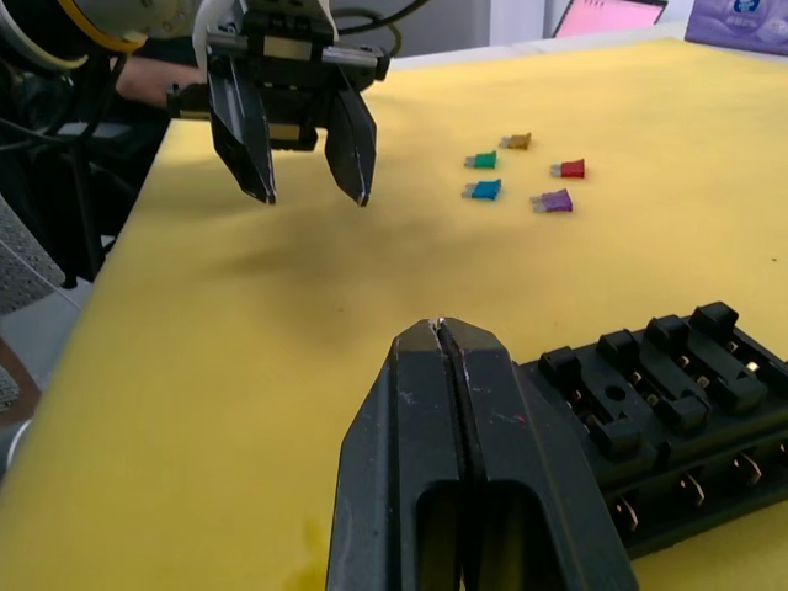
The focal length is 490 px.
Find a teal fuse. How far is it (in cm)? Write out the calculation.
Pixel: (485, 190)
Edge pixels: (466, 190), (500, 190)
Size in the image = 500 − 466 = 34 px
Real size ≈ 1.8 cm
Depth = focal length × real size ÷ size in the image = 490 × 1.8 ÷ 34 = 25.9 cm
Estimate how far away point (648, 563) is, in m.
0.114
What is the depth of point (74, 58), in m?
0.274
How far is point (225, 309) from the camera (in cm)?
19.5
